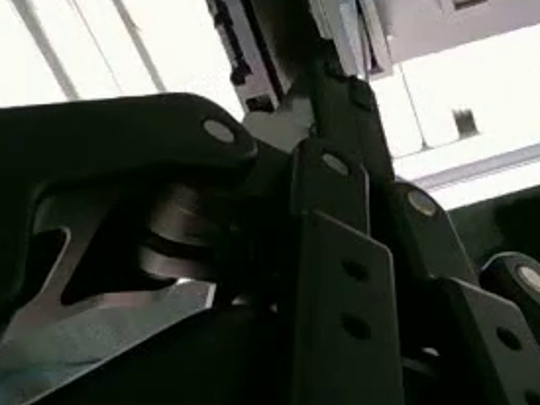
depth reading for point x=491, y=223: 136.7 cm.
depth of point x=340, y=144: 13.3 cm.
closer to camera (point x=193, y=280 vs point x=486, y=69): Point x=193, y=280.
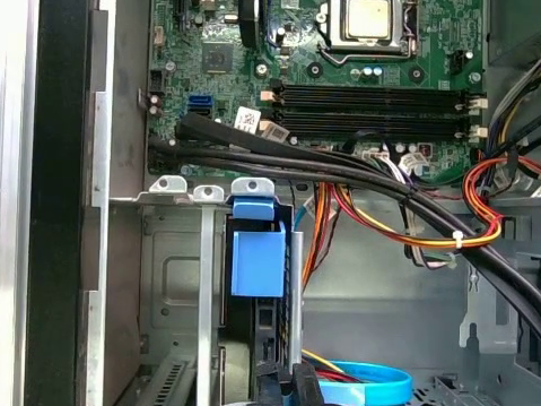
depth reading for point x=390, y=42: 32.4 cm.
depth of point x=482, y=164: 30.0 cm.
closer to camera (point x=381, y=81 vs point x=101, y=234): Point x=101, y=234.
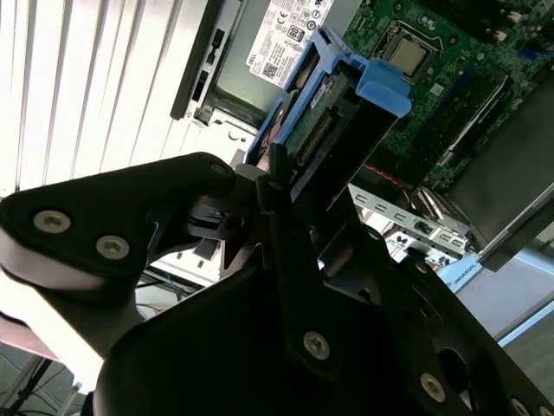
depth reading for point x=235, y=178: 11.5 cm.
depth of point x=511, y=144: 40.4 cm.
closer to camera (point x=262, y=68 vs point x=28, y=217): Point x=28, y=217.
